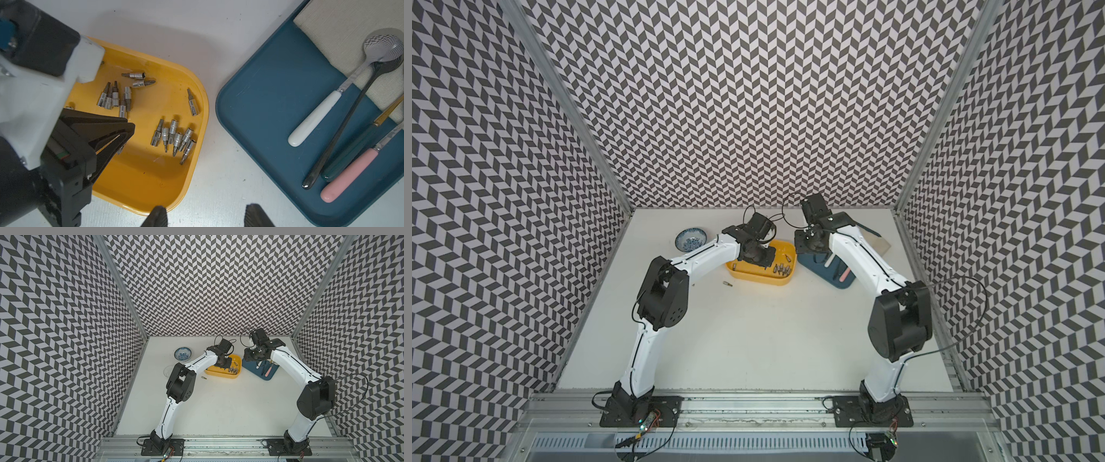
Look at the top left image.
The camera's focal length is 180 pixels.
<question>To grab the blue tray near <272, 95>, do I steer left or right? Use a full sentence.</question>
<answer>With respect to the fingers, the blue tray near <272, 95> is located on the right.</answer>
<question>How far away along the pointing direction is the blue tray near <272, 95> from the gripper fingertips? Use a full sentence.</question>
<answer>The forward offset of the blue tray near <272, 95> from the gripper's fingertips along the approach axis is 0.168 m.</answer>
